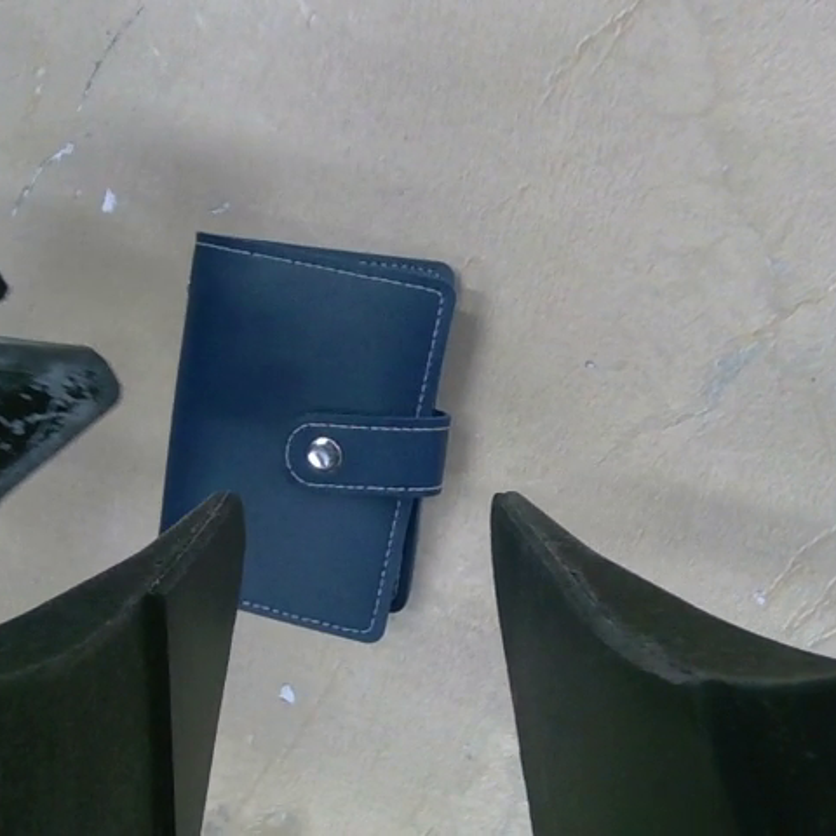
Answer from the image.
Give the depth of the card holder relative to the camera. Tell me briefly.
The camera is separated from the card holder by 203 millimeters.
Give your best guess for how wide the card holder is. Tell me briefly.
In reality, the card holder is 78 millimeters wide.
